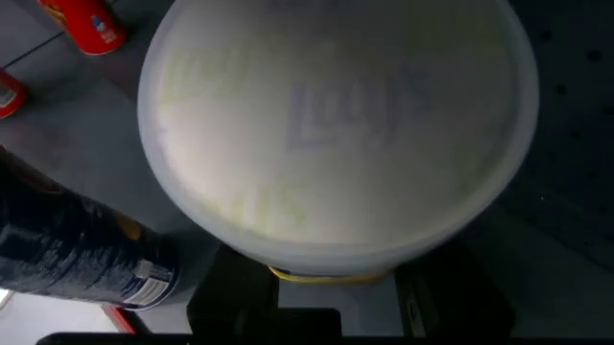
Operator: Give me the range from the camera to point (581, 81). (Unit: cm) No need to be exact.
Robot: 18 cm
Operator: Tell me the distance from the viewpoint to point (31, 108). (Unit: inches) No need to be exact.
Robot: 15 in
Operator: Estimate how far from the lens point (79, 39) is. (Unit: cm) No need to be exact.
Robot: 40 cm
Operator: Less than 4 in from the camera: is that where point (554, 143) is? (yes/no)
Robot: no
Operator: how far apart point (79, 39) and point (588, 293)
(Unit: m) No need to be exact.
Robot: 0.60 m
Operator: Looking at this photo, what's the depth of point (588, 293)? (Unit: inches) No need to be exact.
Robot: 10 in
